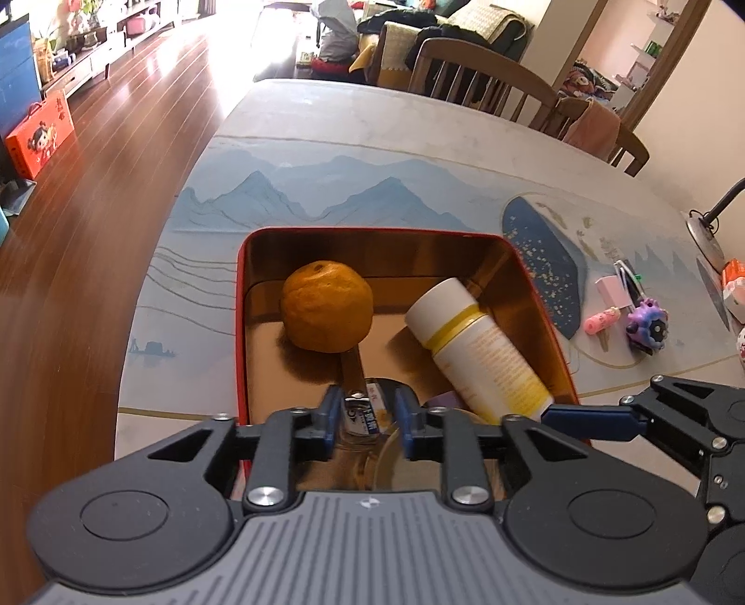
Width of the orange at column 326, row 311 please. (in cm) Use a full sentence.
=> To grasp the orange at column 326, row 311, the gripper must open about 5 cm.
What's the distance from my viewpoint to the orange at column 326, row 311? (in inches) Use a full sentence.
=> The distance from the camera to the orange at column 326, row 311 is 7 in.
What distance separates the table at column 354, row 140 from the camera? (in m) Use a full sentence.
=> In this image, the depth of the table at column 354, row 140 is roughly 0.36 m.
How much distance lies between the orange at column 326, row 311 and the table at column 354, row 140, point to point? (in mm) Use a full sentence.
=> Going straight from the orange at column 326, row 311 to the table at column 354, row 140 covers 267 mm.
